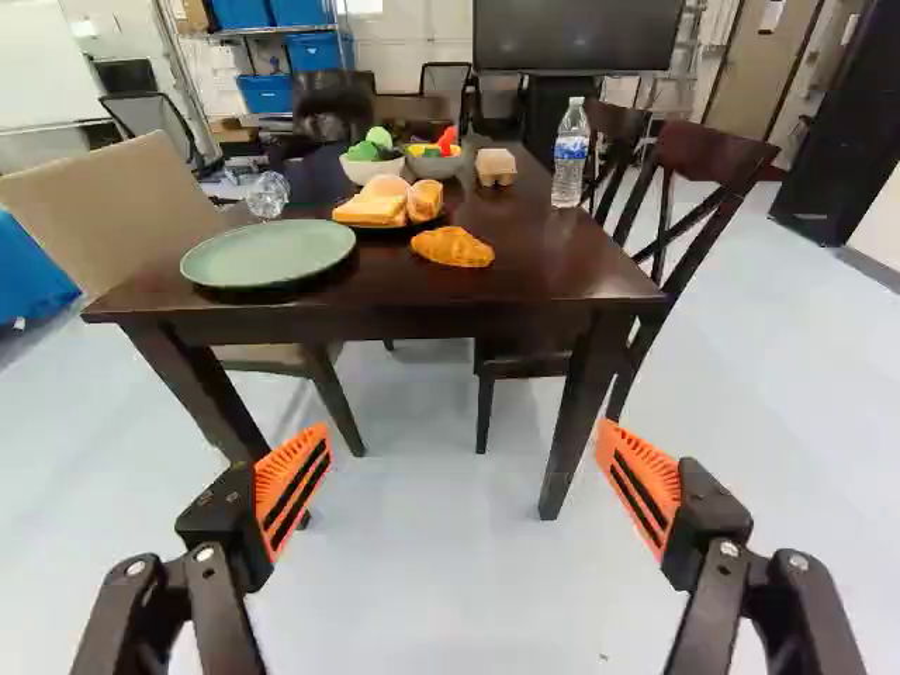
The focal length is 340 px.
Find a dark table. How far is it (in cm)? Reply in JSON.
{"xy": [551, 265], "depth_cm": 52.3}
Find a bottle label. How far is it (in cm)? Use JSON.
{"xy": [568, 148], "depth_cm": 65.9}
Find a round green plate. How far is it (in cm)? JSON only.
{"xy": [270, 253], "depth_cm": 55.1}
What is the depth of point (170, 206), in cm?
84.5
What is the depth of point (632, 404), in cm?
122.0
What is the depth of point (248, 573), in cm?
11.3
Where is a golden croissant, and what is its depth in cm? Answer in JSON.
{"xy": [453, 248], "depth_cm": 50.3}
